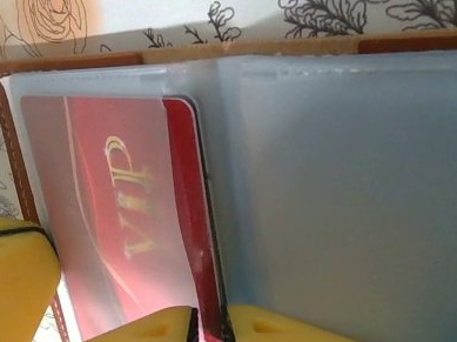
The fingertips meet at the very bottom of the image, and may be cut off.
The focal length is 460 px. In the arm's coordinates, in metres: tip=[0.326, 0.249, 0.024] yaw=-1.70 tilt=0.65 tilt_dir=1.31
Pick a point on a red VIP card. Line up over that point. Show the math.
Red VIP card: at (119, 210)
Where the gripper would land: (211, 324)
Gap right in the image ≈ -0.027 m
Gap up in the image ≈ 0.018 m
Image right, in the arm's axes = (cos(yaw), sin(yaw)) = (cos(-1.70), sin(-1.70)) = (-0.129, -0.992)
Image up, in the arm's axes = (-sin(yaw), cos(yaw)) = (0.992, -0.129)
Move = gap right × image right + gap up × image up = -0.027 × (-0.129, -0.992) + 0.018 × (0.992, -0.129) = (0.021, 0.024) m
Target = tip + move = (0.326, 0.249) + (0.021, 0.024) = (0.347, 0.273) m
Distance to move = √(0.021² + 0.024²) = 0.032 m
Lined up to begin with (within 0.02 m)? 0.032 ≥ 0.02, so no
